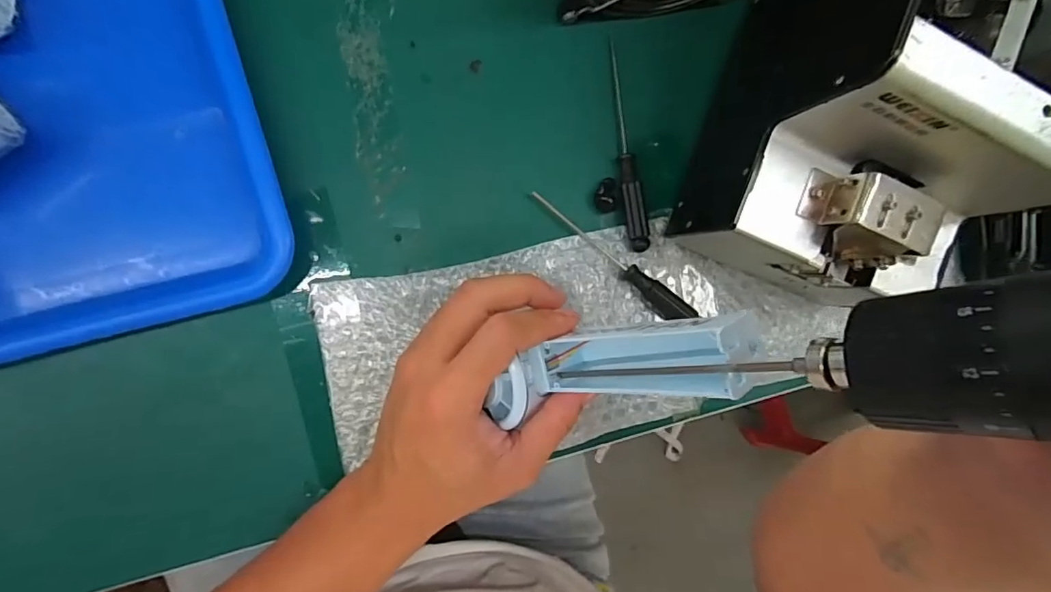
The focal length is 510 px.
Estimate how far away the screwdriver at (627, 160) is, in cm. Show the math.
Edge pixels: (609, 41), (646, 250)
Physical size across the view ≈ 12.9 cm
Size in the image = sqrt((646 - 609)^2 + (250 - 41)^2) = 212 px
Distance = focal length * physical size / size in the image = 510 * 12.9 / 212 = 31.0 cm
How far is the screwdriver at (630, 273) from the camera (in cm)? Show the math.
Edge pixels: (530, 192), (690, 318)
Physical size across the view ≈ 12.4 cm
Size in the image = sqrt((690 - 530)^2 + (318 - 192)^2) = 204 px
Distance = focal length * physical size / size in the image = 510 * 12.4 / 204 = 31.0 cm
